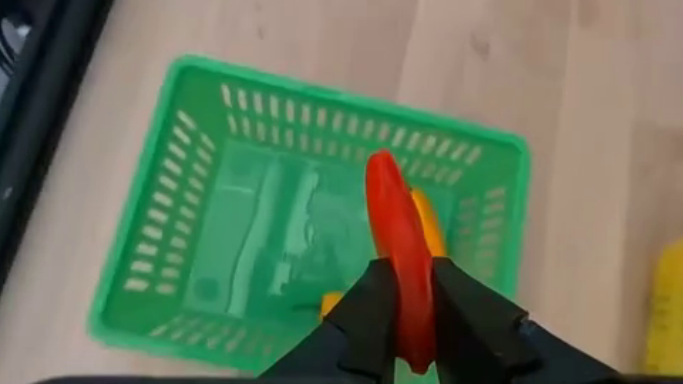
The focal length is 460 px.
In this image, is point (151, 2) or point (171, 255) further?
point (151, 2)

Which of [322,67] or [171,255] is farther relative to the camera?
[322,67]

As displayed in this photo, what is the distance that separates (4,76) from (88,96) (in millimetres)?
37

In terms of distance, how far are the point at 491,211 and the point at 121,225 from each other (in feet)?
0.49

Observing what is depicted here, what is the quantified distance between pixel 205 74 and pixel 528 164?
0.14 m

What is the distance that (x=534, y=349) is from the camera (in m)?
0.06

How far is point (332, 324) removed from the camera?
0.238 feet

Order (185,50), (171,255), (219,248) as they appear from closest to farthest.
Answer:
(171,255) < (219,248) < (185,50)

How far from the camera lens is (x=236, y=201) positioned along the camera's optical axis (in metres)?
0.23

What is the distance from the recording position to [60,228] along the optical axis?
0.23 metres

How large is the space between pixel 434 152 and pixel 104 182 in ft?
0.53

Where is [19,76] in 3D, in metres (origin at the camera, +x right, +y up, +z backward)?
(-0.149, 0.054, -0.224)

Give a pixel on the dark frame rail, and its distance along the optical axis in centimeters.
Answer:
[26, 148], 21.9 centimeters

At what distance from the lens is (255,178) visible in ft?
0.77

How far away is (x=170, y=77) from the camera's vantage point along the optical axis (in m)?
0.19

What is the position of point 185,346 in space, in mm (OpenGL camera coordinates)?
(-54, -54, -162)

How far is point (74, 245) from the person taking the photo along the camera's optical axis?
22.4 centimetres

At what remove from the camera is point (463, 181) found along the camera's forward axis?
226 millimetres
